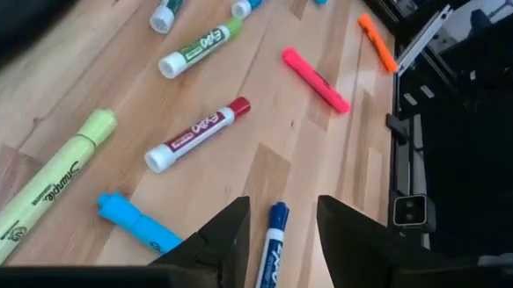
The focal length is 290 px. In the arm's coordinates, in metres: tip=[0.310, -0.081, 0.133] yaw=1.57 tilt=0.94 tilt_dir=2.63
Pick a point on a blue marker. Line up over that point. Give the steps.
Blue marker: pixel (119, 211)
Spot straight below the gripper: (169, 250)
Gap right in the picture ≈ -0.042 m
Gap up in the picture ≈ 0.021 m
Picture right, in the arm's axes = (cos(yaw), sin(yaw)) = (cos(1.57), sin(1.57)) = (0.001, 1.000)
Picture up, in the arm's axes = (-sin(yaw), cos(yaw)) = (-1.000, 0.001)
Move = gap right × picture right + gap up × picture up = -0.042 × (0.001, 1.000) + 0.021 × (-1.000, 0.001) = (-0.021, -0.042) m
Target = tip + move = (0.310, -0.081) + (-0.021, -0.042) = (0.289, -0.123) m
Length of the move = √((-0.021)² + (-0.042)²) = 0.047 m
Already lined up (within 0.02 m)? 0.047 ≥ 0.02, so no
